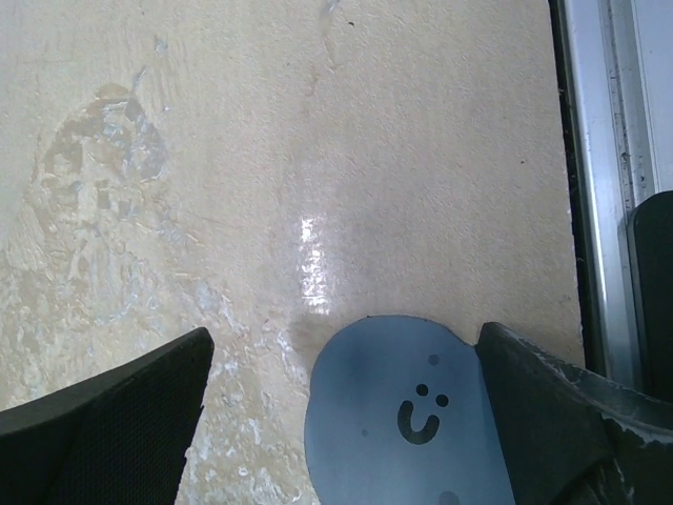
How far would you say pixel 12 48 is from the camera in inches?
9.11

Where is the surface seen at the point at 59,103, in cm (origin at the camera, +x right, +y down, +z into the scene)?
(-12.7, -6.9, 21.8)

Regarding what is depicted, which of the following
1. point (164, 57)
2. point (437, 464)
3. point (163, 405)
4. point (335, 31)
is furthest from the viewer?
point (164, 57)

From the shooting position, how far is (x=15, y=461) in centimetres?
6.8

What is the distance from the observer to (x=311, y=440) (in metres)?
0.165

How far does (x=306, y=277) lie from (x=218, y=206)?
0.048 meters

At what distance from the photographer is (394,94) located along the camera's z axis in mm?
159

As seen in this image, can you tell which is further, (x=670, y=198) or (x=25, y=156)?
(x=25, y=156)

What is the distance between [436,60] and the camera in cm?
15.4

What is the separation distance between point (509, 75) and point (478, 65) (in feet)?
0.035

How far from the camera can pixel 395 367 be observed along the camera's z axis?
0.504 ft

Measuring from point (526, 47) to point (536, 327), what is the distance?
91mm

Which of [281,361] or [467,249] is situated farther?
[281,361]

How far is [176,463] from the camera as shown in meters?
0.121

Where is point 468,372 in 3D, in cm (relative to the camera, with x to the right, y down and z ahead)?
(4.3, 3.9, 14.4)

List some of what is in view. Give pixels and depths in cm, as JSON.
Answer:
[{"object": "grey-blue coaster", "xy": [401, 411], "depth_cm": 15.2}, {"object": "bench", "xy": [236, 158], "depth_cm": 18.2}]

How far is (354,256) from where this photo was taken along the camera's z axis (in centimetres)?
16.2

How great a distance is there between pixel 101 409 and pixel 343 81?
0.130 metres
